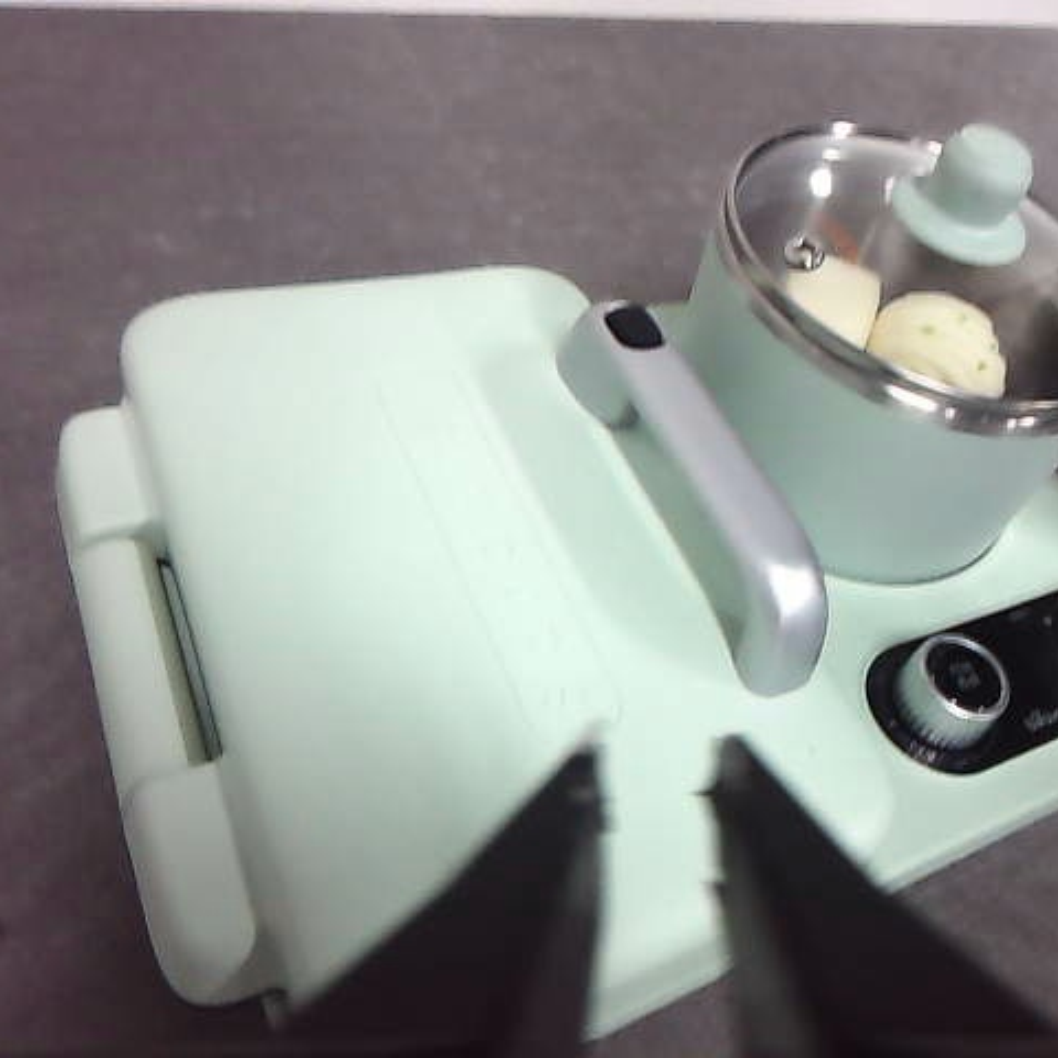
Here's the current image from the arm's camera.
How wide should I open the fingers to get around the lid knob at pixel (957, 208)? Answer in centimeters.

About 4.4 cm

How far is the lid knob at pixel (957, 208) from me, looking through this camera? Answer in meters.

About 0.336 m

